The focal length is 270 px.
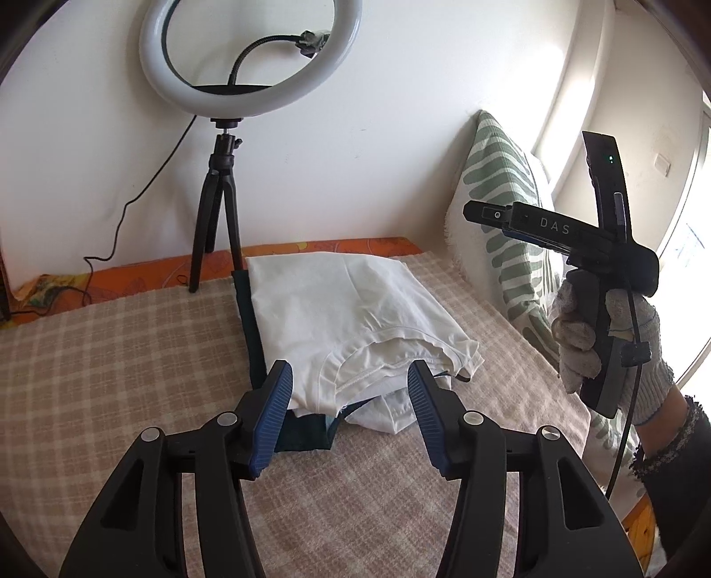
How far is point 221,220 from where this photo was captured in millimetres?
391

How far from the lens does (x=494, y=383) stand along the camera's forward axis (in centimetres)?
36.9

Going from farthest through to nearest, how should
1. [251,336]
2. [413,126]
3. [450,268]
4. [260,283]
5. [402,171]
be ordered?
[450,268]
[402,171]
[413,126]
[260,283]
[251,336]

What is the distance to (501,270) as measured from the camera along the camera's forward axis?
0.590 meters

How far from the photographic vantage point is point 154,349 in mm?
243

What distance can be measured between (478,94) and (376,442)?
2.440 ft

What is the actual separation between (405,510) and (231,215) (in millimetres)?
382

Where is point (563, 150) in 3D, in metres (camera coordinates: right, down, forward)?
(0.895, -0.608, 0.763)

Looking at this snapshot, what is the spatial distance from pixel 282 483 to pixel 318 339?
0.142m

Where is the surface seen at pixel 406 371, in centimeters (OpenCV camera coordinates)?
(5.7, 7.8, 26.9)

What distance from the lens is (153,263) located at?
346 millimetres

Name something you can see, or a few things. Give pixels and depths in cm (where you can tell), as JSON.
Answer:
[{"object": "folded white garment", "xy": [355, 311], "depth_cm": 30.8}, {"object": "checked bed cover", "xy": [111, 355]}]

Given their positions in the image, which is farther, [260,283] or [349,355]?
[260,283]

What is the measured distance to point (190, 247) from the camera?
38.4 cm

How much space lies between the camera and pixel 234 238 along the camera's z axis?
32.8 centimetres

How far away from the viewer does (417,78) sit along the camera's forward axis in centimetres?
38.8

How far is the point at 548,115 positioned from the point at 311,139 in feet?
3.428
